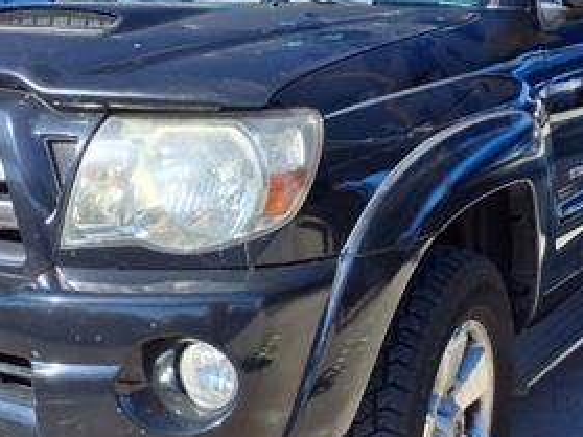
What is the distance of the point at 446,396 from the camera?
8.57 ft

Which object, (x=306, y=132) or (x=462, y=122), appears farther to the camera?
(x=462, y=122)

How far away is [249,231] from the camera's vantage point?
6.91 ft

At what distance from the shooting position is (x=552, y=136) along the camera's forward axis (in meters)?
3.06

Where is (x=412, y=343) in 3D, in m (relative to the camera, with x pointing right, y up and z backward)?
(0.26, -0.27, -2.37)

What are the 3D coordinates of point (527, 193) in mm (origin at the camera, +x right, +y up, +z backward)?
(610, 66, -2894)

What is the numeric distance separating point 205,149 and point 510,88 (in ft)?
3.41

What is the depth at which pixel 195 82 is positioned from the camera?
2196 millimetres

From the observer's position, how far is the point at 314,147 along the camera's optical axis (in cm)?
215

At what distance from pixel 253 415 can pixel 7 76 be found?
2.81 ft

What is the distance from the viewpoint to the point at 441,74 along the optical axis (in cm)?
263

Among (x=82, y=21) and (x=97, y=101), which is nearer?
(x=97, y=101)

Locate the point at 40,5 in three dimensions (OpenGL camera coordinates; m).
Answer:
(-0.71, 0.60, -3.08)

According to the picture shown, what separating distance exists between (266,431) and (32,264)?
57 centimetres

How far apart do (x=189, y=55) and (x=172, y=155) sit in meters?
0.34

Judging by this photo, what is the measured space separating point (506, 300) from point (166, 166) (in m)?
1.06

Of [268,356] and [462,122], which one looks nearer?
[268,356]

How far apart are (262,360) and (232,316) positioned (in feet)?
0.34

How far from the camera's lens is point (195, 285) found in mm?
2083

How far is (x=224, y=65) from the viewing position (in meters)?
2.31

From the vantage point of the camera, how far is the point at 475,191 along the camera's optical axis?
254 centimetres
